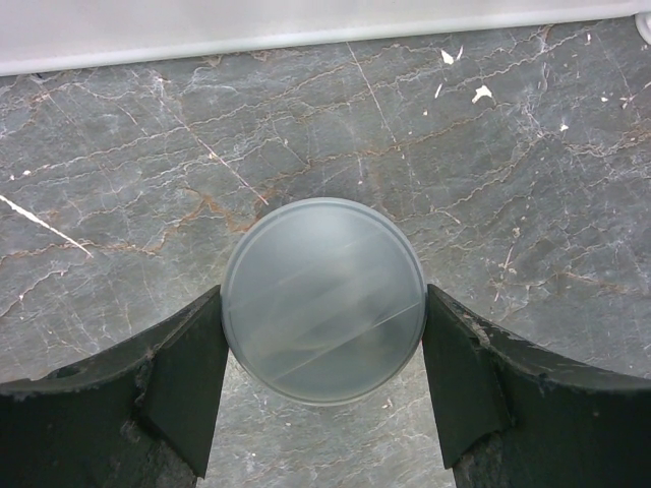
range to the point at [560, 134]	203 millimetres.
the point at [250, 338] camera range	126 millimetres.
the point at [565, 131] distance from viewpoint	203 millimetres.
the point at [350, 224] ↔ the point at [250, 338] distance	48 millimetres.
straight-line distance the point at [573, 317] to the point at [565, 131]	96 millimetres.
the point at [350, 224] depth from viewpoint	129 millimetres.
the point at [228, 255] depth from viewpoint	195 millimetres.
